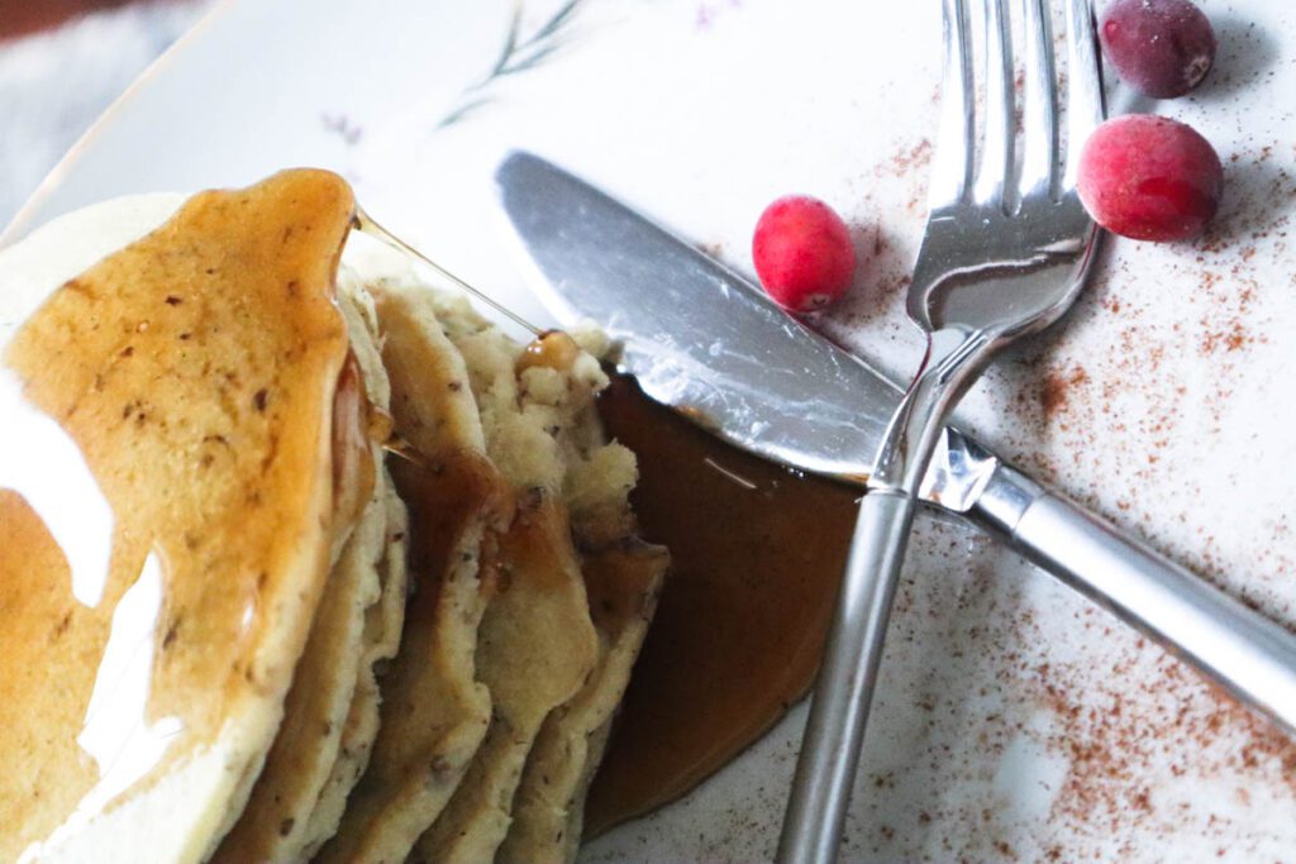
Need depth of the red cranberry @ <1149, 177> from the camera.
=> It's about 22.6 cm away.
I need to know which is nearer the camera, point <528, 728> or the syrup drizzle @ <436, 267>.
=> Point <528, 728> is closest.
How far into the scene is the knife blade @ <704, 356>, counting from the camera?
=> Depth: 25.7 cm.
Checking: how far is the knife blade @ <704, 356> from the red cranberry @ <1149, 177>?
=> They're about 5.8 cm apart.
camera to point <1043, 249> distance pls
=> 23.7 cm.
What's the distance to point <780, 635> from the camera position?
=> It's 24.4 cm away.
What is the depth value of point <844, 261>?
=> It's about 25.1 cm away.
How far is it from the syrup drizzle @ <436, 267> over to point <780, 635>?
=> They're about 7.2 cm apart.
